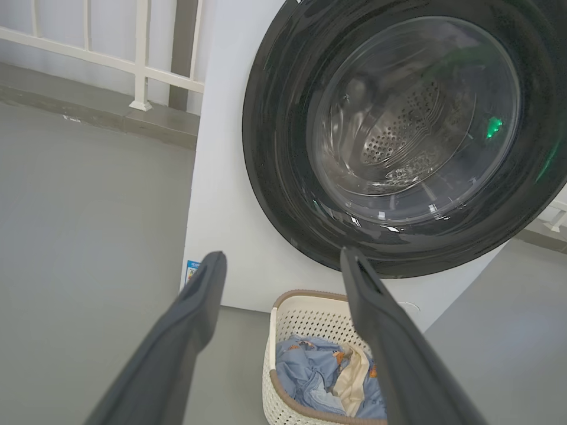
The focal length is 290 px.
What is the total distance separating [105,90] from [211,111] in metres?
1.093

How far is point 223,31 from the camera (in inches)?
13.01

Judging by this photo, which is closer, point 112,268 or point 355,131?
point 355,131

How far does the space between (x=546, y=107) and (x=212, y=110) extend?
44.2 centimetres

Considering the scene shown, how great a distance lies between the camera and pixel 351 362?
1.827 ft

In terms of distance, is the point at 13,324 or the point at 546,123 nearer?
the point at 546,123

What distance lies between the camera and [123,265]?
64.0 centimetres

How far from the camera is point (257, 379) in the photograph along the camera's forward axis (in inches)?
20.65

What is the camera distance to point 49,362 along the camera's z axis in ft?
1.485

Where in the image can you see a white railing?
(139,65)

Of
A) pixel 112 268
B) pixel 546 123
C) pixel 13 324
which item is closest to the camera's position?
pixel 546 123

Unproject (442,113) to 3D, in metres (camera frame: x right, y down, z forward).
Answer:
(0.237, -0.148, 0.425)

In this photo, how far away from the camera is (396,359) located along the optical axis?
72mm

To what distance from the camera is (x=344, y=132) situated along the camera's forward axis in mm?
444

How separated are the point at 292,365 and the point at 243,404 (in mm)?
99

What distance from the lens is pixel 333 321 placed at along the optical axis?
59.4cm

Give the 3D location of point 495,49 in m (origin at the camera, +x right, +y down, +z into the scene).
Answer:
(0.267, -0.205, 0.349)

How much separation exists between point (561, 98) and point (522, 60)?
7.3 centimetres

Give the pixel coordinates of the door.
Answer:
[422,136]
